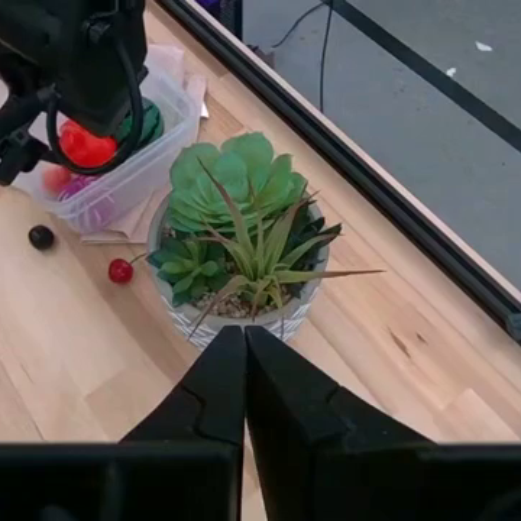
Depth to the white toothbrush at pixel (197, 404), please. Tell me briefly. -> I can't see the white toothbrush here.
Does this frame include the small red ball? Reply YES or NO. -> YES.
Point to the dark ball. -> (41, 236)
